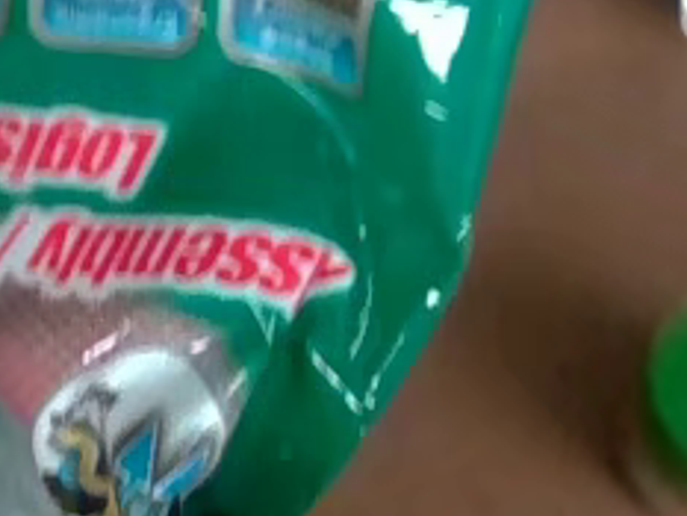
Question: Tell me the distance from the camera to the surface at <163, 302>.
Answer: It's roughly 8.9 cm from the lens.

Question: How much distance separates the camera from the surface at <201, 299>?
Answer: Somewhere near 9.0 cm.

Question: Checking: how far is the surface at <600, 305> from the surface at <355, 487>?
Answer: Approximately 12.5 cm.

Question: What depth would a depth sensor at the camera report for the surface at <573, 381>?
Answer: 40.4 cm from the camera.

